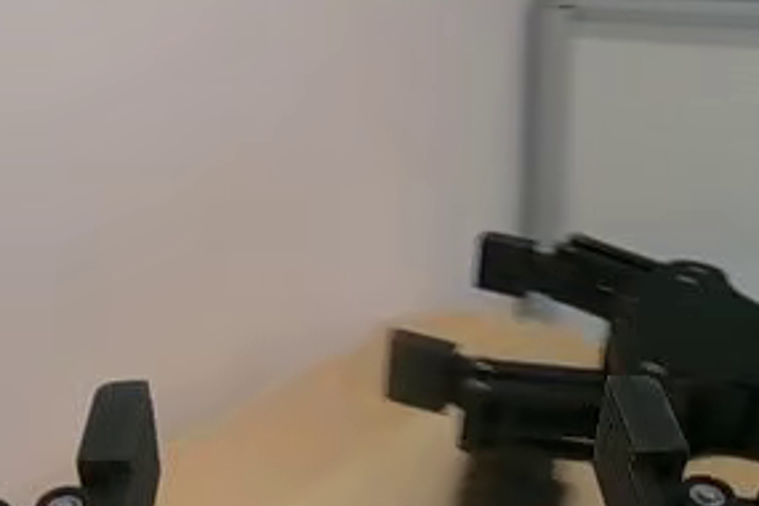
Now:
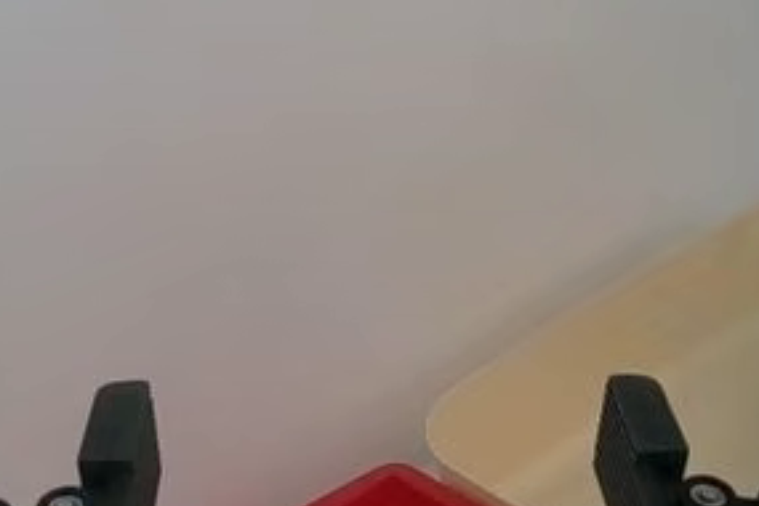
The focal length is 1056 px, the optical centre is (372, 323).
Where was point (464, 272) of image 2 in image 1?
[49, 392]
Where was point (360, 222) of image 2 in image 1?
out of view
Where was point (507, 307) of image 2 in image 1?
hidden
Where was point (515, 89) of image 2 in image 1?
[118, 175]
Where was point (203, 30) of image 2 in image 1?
out of view
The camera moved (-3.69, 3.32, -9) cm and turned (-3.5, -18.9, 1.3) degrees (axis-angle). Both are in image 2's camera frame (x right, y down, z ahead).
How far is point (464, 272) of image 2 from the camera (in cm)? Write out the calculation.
Same point in image 1: (49, 392)
Lens distortion: small
Corrected for the turn = (49, 392) rotated by (3.5, 18.9, -1.3) degrees = (408, 328)
Disparity in x = 408 − 464 = -56 px
Pixels from centre = 408 − 372 = 36 px
Depth = (focal length × move right − pixels from centre × move ahead) / disparity = (1056 × (-3.69) − 36 × (-9)) / (-56) = (-3896.64 − (-324)) / (-56) = -3572.64 / (-56) = 63.8 cm
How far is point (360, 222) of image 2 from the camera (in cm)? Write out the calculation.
Same point in image 1: out of view, so can't triangulate
Depth ≈ 57.5 cm
